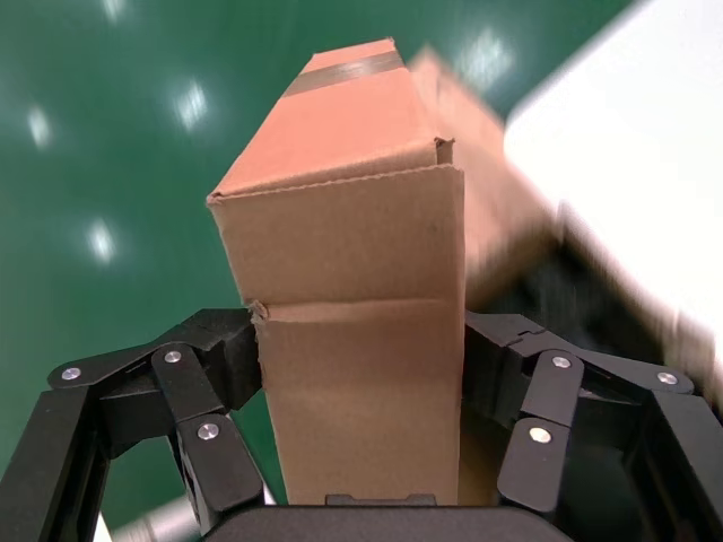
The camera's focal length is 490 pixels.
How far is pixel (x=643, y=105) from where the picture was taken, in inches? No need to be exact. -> It's about 22 in away.
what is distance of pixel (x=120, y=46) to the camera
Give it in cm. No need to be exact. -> Approximately 50 cm.
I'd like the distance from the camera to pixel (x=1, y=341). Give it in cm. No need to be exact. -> Its depth is about 54 cm.
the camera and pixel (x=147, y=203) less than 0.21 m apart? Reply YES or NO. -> NO
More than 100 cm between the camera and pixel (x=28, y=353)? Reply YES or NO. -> NO
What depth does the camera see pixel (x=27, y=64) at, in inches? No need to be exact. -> 19 in or so.
